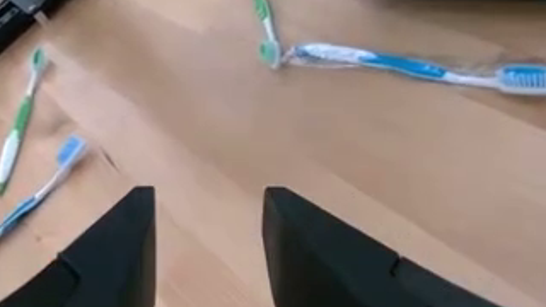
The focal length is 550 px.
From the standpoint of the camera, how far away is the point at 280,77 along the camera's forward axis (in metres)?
0.46

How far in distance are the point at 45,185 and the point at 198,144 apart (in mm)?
147

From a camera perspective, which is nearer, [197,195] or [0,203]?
[197,195]

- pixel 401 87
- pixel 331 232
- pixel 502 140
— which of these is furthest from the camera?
pixel 401 87

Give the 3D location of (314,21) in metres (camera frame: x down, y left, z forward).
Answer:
(-0.113, -0.034, 0.480)

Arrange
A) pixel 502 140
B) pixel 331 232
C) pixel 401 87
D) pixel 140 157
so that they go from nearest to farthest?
pixel 331 232 → pixel 502 140 → pixel 401 87 → pixel 140 157

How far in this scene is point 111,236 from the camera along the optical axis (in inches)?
3.11

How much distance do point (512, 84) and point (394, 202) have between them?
104mm

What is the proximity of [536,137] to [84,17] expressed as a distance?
0.47 m

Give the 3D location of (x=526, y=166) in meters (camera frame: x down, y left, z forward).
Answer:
(0.006, -0.143, 0.353)

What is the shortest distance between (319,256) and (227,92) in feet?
1.28

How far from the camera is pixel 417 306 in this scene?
2.65 inches

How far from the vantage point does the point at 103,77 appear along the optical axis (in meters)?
0.53

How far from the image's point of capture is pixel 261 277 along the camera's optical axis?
1.187 ft

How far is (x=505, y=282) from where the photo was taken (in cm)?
32.0

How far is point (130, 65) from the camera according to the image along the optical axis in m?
0.53

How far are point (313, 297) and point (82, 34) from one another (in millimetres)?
573

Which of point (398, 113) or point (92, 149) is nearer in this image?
point (398, 113)

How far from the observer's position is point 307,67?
452 millimetres

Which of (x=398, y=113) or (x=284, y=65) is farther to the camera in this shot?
(x=284, y=65)

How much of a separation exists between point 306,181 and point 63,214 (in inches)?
8.10

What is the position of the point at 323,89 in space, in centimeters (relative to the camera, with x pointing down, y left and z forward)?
(-4.9, -3.6, 43.4)

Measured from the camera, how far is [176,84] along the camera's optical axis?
490mm
